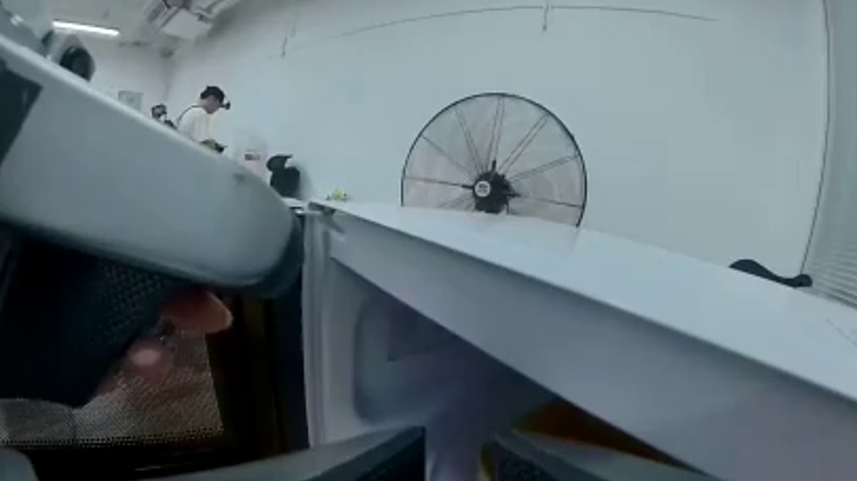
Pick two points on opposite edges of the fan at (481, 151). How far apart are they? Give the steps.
Real span ~ 71.3 cm
Opposite edges: (415, 144), (582, 164)
Span in pixels = sqrt((582 - 415)**2 + (164 - 144)**2) = 168 px
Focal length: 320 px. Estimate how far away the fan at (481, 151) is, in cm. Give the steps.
Distance = focal length * real span / span in pixels = 320 * 71.3 / 168 = 135.8 cm
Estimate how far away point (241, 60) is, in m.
2.651
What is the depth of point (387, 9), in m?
1.858
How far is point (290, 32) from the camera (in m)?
2.295
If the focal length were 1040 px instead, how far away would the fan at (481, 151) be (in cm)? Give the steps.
Distance = focal length * real span / span in pixels = 1040 * 71.3 / 168 = 441.4 cm
